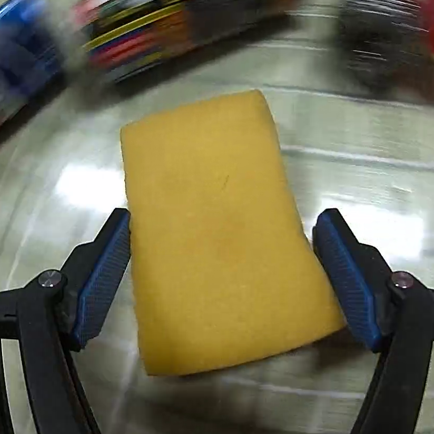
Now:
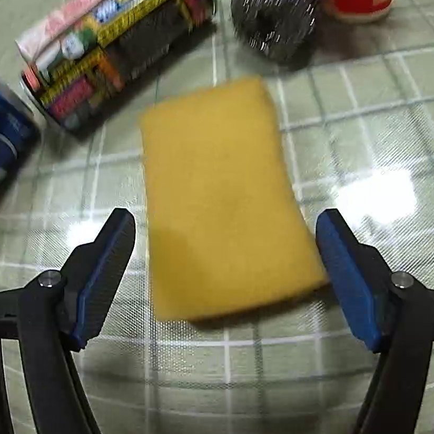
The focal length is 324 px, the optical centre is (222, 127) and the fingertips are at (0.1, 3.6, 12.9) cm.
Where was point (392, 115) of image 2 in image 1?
out of view
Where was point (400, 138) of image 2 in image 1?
out of view
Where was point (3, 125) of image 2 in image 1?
[36, 55]
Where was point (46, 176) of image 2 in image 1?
[68, 124]
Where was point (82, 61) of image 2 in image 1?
[144, 13]
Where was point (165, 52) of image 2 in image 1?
[241, 31]
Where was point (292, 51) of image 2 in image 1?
[378, 76]
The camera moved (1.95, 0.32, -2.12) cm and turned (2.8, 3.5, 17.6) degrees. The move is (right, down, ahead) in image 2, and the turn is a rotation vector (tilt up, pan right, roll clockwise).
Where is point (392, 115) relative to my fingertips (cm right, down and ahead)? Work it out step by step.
In image 1: out of view, so can't triangulate
Estimated depth ≈ 14.4 cm
Right of the camera ≈ 8.4 cm
Down from the camera ≈ -0.6 cm
Offset = (right, down, depth) − fingertips = (8.4, -0.6, 14.4) − (0.1, 3.6, 12.9) = (8.3, -4.2, 1.5) cm
Between the fingers? no
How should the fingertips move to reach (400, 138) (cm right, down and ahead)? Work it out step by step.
In image 1: out of view, so can't triangulate
Estimated depth ≈ 13.7 cm
Right of the camera ≈ 8.5 cm
Down from the camera ≈ 0.5 cm
Offset = (right, down, depth) − fingertips = (8.5, 0.5, 13.7) − (0.1, 3.6, 12.9) = (8.4, -3.1, 0.8) cm
Between the fingers? no
